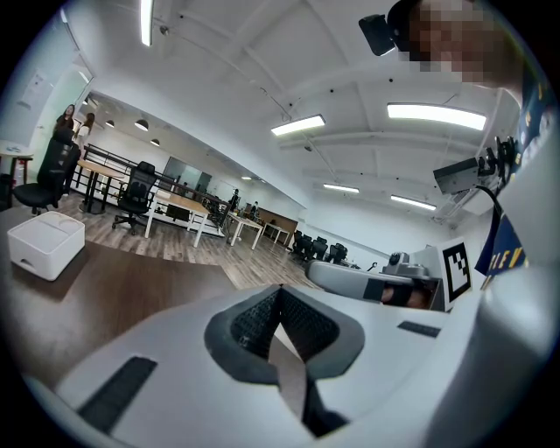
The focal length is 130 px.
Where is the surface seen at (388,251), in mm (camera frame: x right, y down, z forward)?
(3577, 994, 3573)

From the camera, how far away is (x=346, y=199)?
4.864m

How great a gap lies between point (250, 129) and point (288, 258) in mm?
4191

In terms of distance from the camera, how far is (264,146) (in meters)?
3.720

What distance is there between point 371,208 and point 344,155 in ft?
7.696

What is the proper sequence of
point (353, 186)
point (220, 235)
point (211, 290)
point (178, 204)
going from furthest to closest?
point (353, 186)
point (220, 235)
point (178, 204)
point (211, 290)

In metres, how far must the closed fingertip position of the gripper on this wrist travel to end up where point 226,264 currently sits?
2.414

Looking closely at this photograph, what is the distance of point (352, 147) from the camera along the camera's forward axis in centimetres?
270.4

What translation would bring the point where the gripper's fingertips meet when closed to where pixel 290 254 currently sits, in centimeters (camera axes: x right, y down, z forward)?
(46.0, 126.6, 509.1)

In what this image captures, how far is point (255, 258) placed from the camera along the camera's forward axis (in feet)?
10.312

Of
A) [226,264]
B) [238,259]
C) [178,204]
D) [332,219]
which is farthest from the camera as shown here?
[332,219]

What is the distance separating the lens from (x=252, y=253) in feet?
11.167

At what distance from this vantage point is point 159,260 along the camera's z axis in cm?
45.9

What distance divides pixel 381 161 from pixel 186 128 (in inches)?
180.62

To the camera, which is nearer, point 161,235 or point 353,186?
point 161,235

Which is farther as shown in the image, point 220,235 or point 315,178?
point 315,178

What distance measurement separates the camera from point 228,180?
5666 millimetres

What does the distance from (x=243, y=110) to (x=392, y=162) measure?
3.936m

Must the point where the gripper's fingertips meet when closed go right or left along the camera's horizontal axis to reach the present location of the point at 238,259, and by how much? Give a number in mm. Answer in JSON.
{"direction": "left", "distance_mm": 871}

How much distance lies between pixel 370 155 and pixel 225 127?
12.007ft

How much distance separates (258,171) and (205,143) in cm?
168.4

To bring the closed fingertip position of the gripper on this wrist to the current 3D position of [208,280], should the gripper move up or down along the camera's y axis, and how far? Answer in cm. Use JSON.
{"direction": "down", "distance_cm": 21.2}

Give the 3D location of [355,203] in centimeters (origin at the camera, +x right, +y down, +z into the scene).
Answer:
(291.5, -68.9, 460.9)

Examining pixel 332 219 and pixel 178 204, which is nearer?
pixel 178 204

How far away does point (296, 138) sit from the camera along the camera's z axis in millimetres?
3385

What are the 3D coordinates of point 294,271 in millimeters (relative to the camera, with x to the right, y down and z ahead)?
(399, 1328, 3341)

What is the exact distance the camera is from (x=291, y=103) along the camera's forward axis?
2.292 metres
